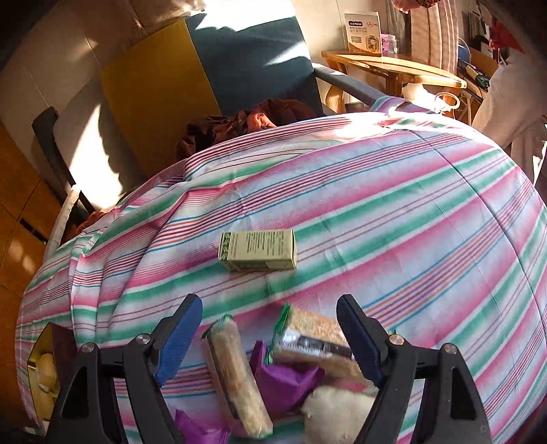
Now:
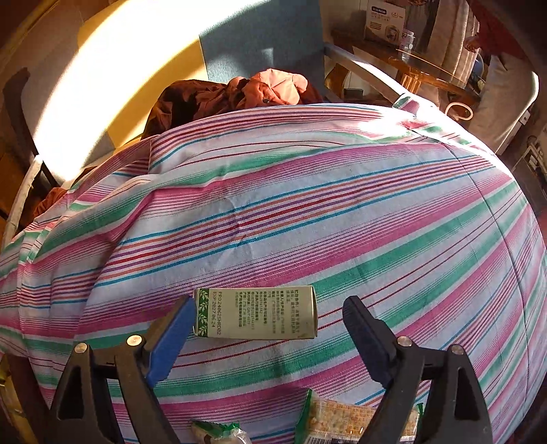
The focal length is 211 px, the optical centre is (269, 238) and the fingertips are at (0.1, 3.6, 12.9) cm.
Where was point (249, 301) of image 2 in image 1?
[254, 237]
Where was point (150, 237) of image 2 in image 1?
[186, 219]
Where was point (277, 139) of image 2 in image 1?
[268, 151]
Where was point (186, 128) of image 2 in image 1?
[205, 151]
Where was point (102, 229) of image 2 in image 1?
[152, 217]
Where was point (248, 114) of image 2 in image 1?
[246, 138]
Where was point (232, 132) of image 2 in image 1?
[238, 151]
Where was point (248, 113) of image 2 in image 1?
[246, 137]
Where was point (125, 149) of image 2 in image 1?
[164, 170]
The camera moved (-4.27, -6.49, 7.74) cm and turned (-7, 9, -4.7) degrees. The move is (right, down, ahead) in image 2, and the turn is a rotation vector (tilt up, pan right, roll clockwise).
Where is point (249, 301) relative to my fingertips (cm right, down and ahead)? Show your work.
Match in image 1: (254, 237)
Lens distortion: small
With the camera's turn undone = (254, 237) rotated by (7, -9, 4.7) degrees = (221, 208)
Parallax in y = 208 − 301 = -93 px
Pixels from centre = 208 − 238 = -30 px
Depth = (focal length × move down − pixels from centre × move ahead) ÷ parallax = (211 × (-6.49) − (-30) × 7.74) ÷ (-93) = (-1369.39 − (-232.2)) ÷ (-93) = -1137.19 ÷ (-93) = 12.2 cm
Right of the camera = (x − centre x) × depth ÷ focal length = (249 − 269) × 12.2 ÷ 211 = -1.2 cm
Down from the camera = (y − centre y) × depth ÷ focal length = (301 − 238) × 12.2 ÷ 211 = 3.6 cm
Offset = (right, down, depth) − fingertips = (-1.2, 3.6, 12.2) − (0.1, 3.6, 12.9) = (-1.3, 0.0, -0.7) cm
Between the fingers? yes
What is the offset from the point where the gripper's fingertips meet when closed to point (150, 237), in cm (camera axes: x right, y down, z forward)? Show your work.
Match in image 1: (186, 219)
Lens distortion: significant, but it mostly cancels in the depth
With the camera's turn undone = (186, 219) rotated by (7, -9, 4.7) degrees = (146, 181)
Parallax in y = 181 − 237 = -56 px
Pixels from centre = 181 − 238 = -57 px
Depth = (focal length × move down − pixels from centre × move ahead) ÷ parallax = (211 × (-6.49) − (-57) × 7.74) ÷ (-56) = (-1369.39 − (-441.18)) ÷ (-56) = -928.21 ÷ (-56) = 16.6 cm
Right of the camera ≈ -10.6 cm
Down from the camera ≈ -0.1 cm
Offset = (right, down, depth) − fingertips = (-10.6, -0.1, 16.6) − (0.1, 3.6, 12.9) = (-10.7, -3.7, 3.7) cm
Between the fingers? no
